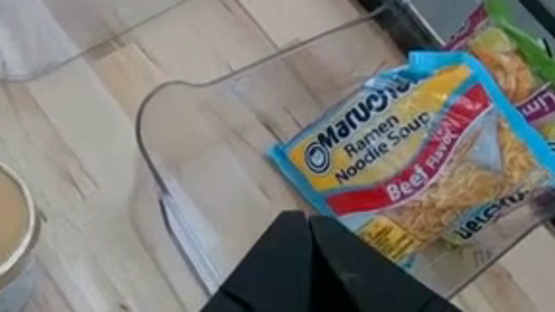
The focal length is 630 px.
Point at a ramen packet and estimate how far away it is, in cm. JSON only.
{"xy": [424, 149], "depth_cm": 36.5}
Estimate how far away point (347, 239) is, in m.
0.093
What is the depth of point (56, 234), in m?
0.368
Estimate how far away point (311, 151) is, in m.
0.402
